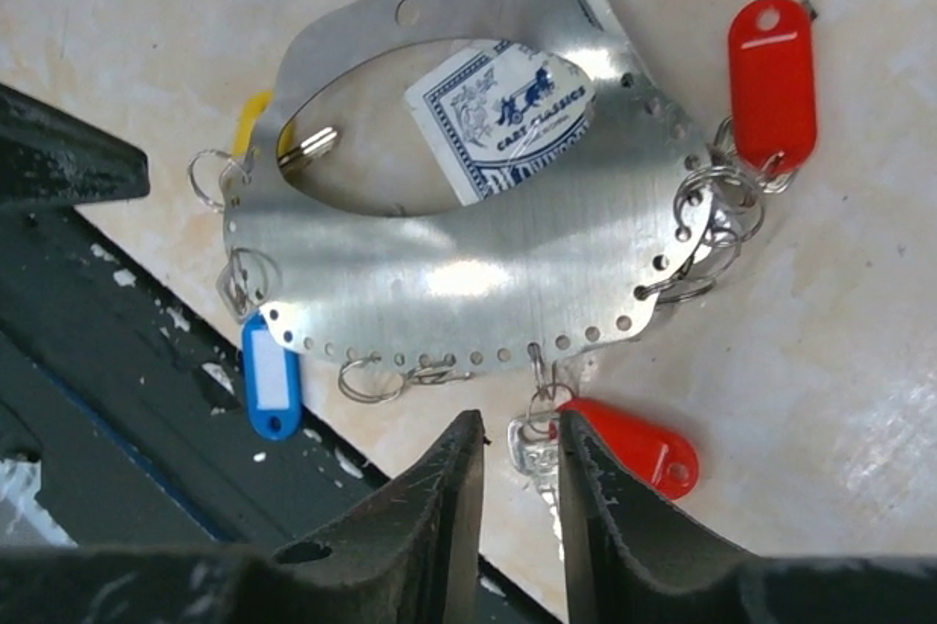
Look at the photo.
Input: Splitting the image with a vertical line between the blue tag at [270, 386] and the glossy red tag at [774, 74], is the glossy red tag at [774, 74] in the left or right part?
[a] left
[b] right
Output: b
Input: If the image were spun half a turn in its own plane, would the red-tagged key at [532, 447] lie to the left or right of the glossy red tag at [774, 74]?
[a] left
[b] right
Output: b
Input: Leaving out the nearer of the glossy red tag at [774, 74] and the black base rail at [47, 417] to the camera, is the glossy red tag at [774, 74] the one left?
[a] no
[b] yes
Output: a
